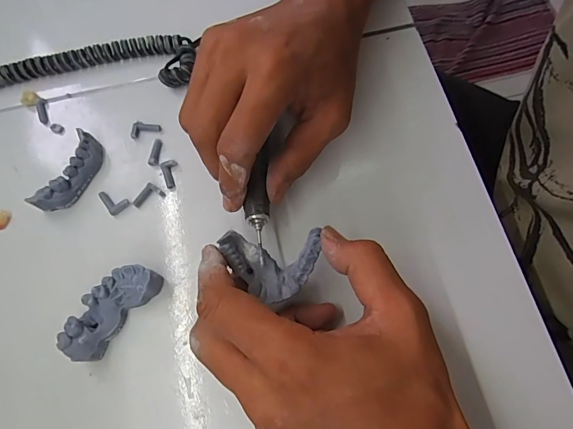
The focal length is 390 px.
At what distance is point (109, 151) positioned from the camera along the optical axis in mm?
298

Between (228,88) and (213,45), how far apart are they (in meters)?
0.03

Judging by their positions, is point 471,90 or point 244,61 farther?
point 471,90

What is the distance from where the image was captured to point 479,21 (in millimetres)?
1172

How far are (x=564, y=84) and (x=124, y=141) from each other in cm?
34.8

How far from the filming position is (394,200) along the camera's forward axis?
0.933 feet

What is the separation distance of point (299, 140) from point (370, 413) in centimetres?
15.7

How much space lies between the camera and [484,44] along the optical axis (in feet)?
3.80

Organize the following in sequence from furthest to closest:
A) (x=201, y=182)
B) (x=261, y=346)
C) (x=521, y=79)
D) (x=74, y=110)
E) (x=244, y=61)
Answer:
(x=521, y=79) → (x=74, y=110) → (x=201, y=182) → (x=244, y=61) → (x=261, y=346)

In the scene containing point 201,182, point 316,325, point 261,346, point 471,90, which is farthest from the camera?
point 471,90

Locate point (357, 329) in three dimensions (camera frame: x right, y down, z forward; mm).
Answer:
(35, 57, 193)

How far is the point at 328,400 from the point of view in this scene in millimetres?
172

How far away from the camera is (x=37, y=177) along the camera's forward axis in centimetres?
29.3

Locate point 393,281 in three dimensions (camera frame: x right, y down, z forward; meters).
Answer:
(0.054, 0.034, 0.198)

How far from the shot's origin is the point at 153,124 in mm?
303

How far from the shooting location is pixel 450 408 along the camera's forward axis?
0.18 meters

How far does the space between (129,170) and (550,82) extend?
13.44 inches

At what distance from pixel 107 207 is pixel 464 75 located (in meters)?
1.16

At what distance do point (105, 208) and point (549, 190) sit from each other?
1.144ft

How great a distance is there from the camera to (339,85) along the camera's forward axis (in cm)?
24.0

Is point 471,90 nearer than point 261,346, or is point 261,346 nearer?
point 261,346

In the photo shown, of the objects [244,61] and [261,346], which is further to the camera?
[244,61]

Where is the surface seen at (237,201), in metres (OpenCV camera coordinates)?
(-0.031, -0.008, 0.243)
